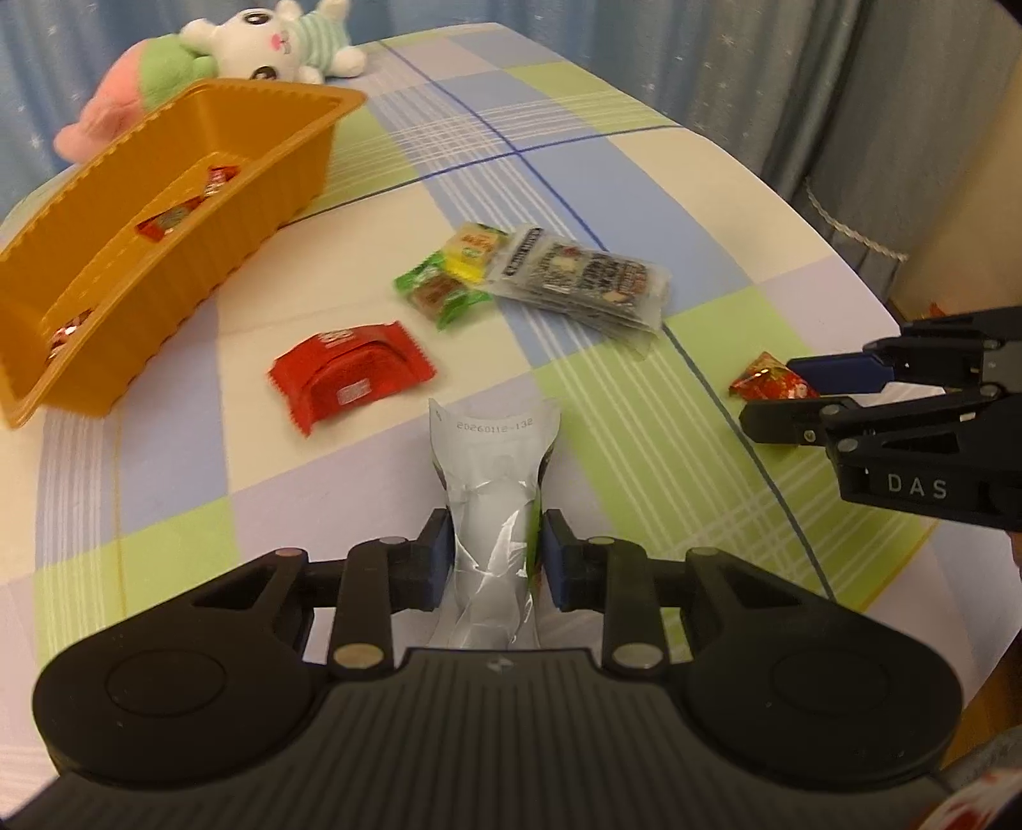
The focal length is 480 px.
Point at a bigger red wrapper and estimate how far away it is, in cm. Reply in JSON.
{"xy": [342, 370], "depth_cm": 18.6}
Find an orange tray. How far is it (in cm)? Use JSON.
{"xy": [101, 257], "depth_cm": 26.6}
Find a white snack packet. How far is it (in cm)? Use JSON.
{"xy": [487, 465], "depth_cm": 15.6}
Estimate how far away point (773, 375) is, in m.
0.191
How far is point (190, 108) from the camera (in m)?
0.282
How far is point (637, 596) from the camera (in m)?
0.077
